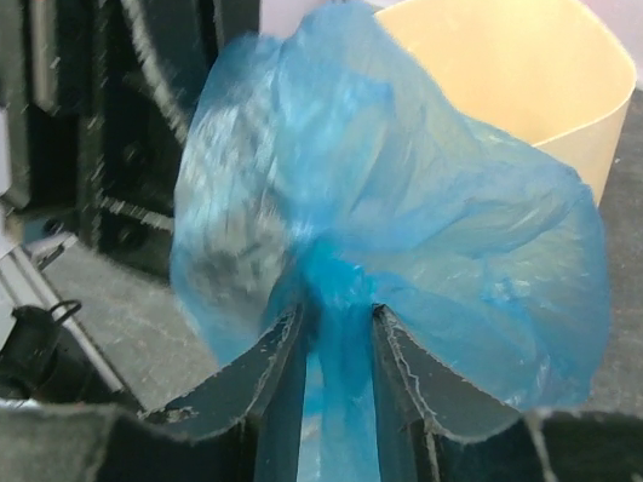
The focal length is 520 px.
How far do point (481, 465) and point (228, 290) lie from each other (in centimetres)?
9.8

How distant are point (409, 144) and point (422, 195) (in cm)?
1.5

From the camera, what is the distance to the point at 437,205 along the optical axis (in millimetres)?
153

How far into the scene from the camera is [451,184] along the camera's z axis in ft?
0.511

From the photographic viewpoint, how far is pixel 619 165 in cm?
59.8

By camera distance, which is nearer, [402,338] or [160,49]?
[402,338]

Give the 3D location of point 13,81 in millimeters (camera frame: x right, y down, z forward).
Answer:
(-83, -43, 145)

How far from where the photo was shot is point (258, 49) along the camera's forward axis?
0.468ft

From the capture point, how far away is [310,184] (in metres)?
0.137

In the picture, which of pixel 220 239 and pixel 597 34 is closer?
pixel 220 239

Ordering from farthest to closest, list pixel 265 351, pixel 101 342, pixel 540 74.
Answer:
pixel 101 342, pixel 540 74, pixel 265 351

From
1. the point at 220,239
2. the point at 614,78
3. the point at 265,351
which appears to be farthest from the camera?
the point at 614,78

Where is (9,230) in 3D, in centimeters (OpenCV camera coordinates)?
(-9.4, -0.3, 16.1)

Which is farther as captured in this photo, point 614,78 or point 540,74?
point 540,74

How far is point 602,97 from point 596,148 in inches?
2.91

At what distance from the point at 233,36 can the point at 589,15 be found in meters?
0.330

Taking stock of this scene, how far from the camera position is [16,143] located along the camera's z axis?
0.155 metres

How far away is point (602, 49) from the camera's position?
368mm

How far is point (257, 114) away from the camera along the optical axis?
0.136 metres

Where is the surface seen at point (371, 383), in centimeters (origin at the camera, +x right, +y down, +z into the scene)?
(1.3, 3.7, 13.6)

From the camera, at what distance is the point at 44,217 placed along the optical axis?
0.162m

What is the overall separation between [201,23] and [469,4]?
0.370 m
